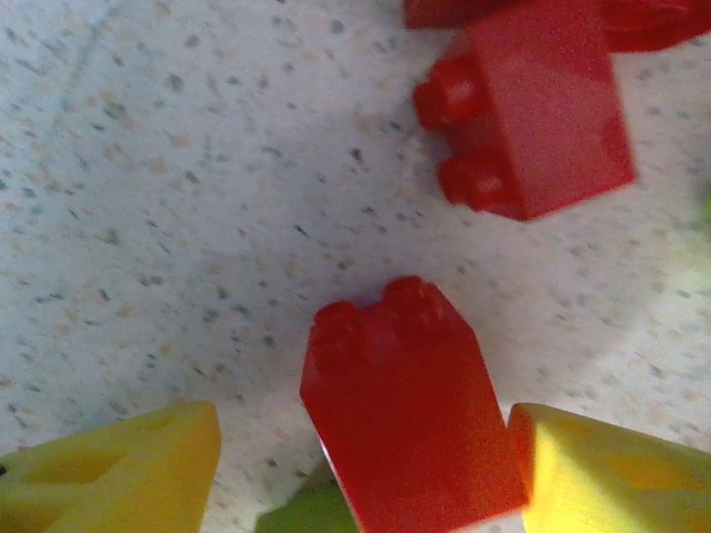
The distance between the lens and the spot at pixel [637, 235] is 4.0 in.
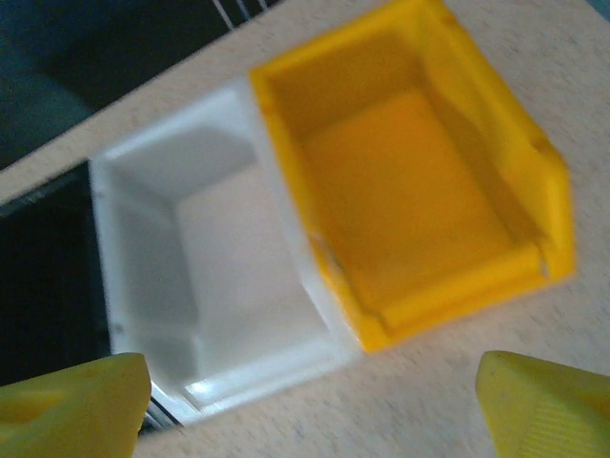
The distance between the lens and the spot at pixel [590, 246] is 8.7 in.
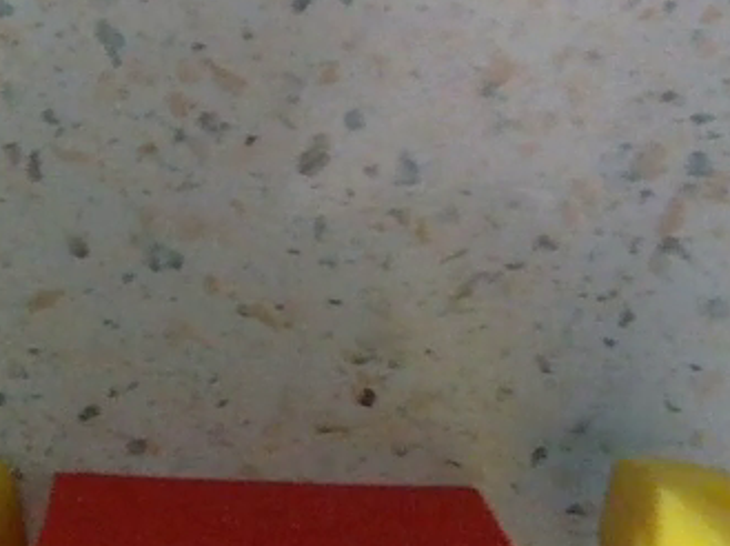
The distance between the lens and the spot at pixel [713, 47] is 3.7 in.
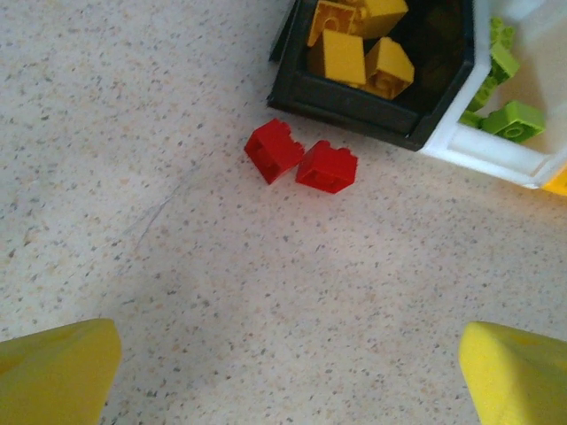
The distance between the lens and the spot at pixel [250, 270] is 8.9 in.
